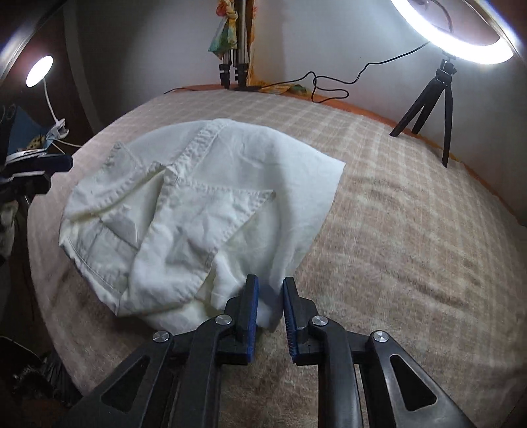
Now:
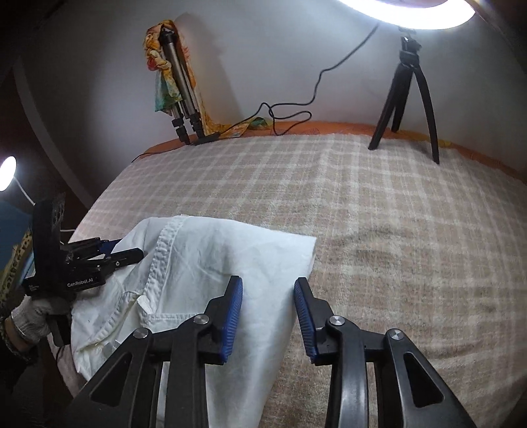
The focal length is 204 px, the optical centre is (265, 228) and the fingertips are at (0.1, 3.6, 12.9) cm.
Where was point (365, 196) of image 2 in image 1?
[382, 160]
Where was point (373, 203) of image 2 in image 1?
[388, 167]
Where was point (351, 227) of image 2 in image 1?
[369, 173]
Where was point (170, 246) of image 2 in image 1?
[214, 134]
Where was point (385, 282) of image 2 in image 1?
[393, 219]
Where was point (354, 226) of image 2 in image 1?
[371, 173]
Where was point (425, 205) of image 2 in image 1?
[429, 185]
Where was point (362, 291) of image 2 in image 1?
[374, 217]
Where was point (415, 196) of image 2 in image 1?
[422, 176]
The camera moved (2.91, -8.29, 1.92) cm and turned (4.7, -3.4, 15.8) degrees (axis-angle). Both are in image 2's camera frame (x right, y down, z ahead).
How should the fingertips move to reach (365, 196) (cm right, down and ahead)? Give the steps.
Same point in image 1: (382, 160)
Lens distortion: too large to triangulate
Depth by eye ≈ 22.7 cm
Right of the camera ≈ 12.3 cm
Down from the camera ≈ -3.9 cm
Offset = (right, down, depth) - fingertips = (12.3, -3.9, 22.7) - (0.1, 3.6, 12.9) = (12.2, -7.5, 9.8) cm
Between the fingers? no
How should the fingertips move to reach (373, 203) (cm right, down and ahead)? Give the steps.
Same point in image 1: (388, 167)
Lens distortion: too large to triangulate
Depth by eye ≈ 21.8 cm
Right of the camera ≈ 12.9 cm
Down from the camera ≈ -3.0 cm
Offset = (right, down, depth) - fingertips = (12.9, -3.0, 21.8) - (0.1, 3.6, 12.9) = (12.8, -6.6, 8.9) cm
Between the fingers? no
